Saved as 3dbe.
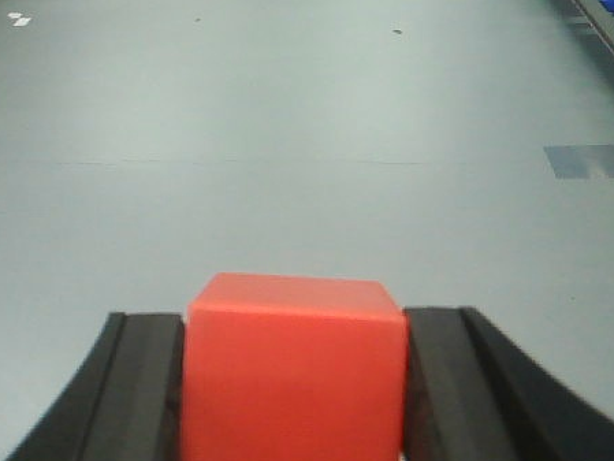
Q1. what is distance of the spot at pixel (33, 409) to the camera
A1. 1.2 metres

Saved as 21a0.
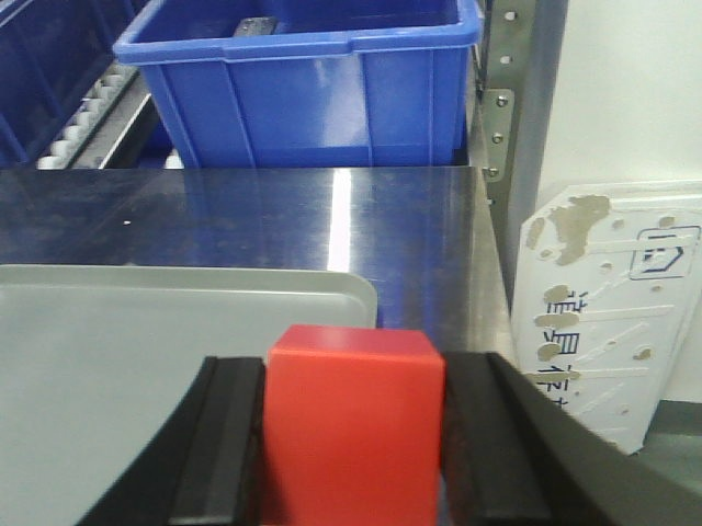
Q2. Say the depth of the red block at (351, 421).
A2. 0.1 metres

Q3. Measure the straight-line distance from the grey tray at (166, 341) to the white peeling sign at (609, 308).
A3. 0.8 metres

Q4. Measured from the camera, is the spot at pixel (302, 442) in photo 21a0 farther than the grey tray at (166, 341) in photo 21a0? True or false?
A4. False

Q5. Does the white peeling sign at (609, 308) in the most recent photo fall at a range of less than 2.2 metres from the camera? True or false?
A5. True

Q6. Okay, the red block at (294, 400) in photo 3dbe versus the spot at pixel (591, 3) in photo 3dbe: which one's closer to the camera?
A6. The red block at (294, 400) in photo 3dbe

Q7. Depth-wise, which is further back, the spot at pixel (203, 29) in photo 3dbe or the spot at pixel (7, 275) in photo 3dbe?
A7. The spot at pixel (203, 29) in photo 3dbe

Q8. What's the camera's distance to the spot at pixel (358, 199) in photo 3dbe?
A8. 1.6 metres

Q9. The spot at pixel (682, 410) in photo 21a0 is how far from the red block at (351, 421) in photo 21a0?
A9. 1.3 metres

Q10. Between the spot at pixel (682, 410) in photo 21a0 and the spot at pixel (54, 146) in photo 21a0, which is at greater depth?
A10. The spot at pixel (682, 410) in photo 21a0

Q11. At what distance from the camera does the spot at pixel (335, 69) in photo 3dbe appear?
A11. 2.0 metres

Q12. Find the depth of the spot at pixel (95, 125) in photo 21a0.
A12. 0.7 metres

